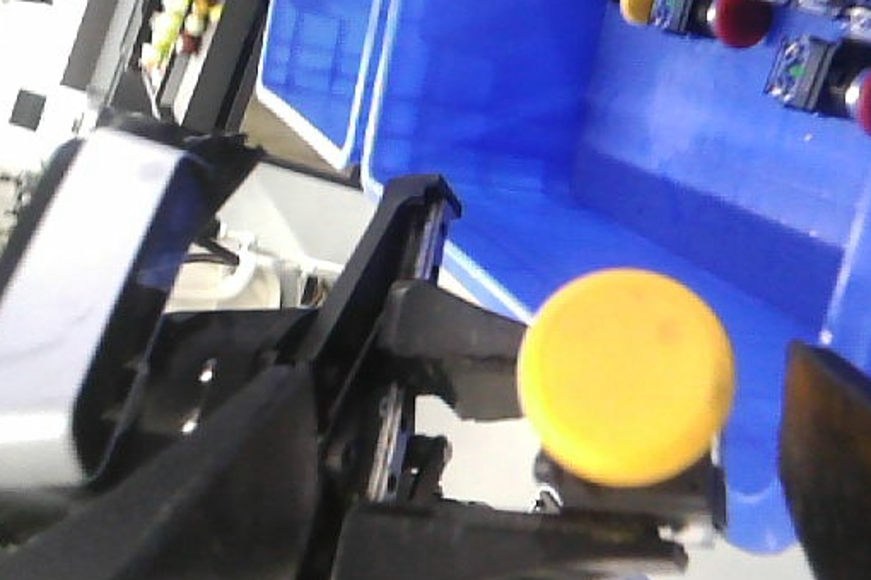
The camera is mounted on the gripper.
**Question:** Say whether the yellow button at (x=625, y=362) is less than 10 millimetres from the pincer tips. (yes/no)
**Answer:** no

